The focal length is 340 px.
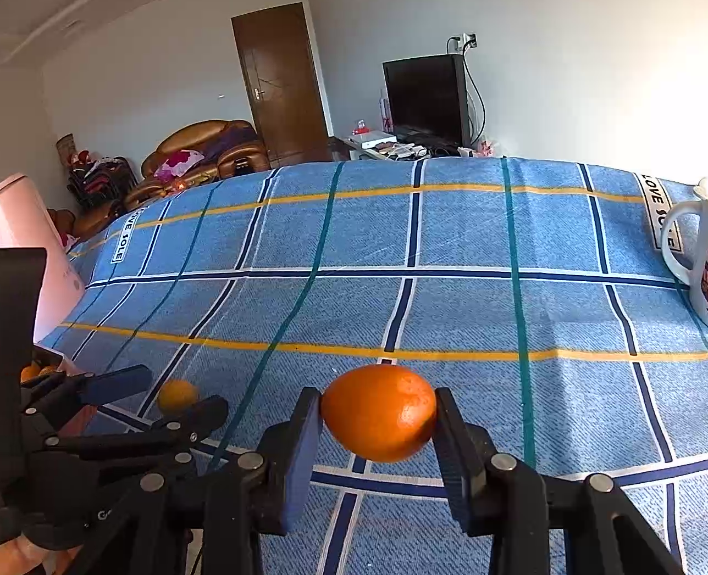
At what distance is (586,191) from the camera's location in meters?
0.23

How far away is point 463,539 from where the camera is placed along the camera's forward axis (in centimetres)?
10.2

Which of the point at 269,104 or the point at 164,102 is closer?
the point at 164,102

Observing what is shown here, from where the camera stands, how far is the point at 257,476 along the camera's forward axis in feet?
0.22

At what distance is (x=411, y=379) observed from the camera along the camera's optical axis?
101 millimetres

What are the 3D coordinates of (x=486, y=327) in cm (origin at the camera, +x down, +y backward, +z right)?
(2.4, -19.4, 8.1)

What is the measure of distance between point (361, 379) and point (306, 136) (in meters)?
4.55

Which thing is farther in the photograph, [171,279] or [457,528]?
[171,279]

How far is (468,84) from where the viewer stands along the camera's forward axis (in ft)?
4.33

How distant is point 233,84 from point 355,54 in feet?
5.78

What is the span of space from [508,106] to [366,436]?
4.931 ft

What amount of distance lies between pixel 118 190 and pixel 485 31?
12.526ft

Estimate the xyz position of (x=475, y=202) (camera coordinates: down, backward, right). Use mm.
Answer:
(-71, -258, 98)

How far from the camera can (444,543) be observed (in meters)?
0.10

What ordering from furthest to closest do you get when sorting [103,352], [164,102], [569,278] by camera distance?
[164,102] > [103,352] > [569,278]

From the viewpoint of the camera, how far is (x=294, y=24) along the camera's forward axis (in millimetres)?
3244

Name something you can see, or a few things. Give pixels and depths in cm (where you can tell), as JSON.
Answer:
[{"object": "orange", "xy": [379, 412], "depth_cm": 9.4}, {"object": "pink kettle", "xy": [23, 239]}]

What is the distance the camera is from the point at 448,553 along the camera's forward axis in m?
0.10
